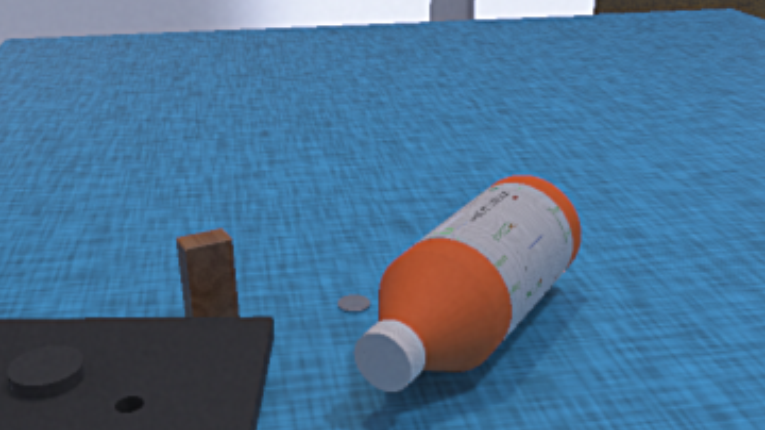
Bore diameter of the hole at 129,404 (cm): 1.3
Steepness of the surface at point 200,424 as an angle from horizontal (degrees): 0
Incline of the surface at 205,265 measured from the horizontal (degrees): 90
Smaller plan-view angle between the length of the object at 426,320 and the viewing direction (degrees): 31
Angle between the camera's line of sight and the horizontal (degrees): 23
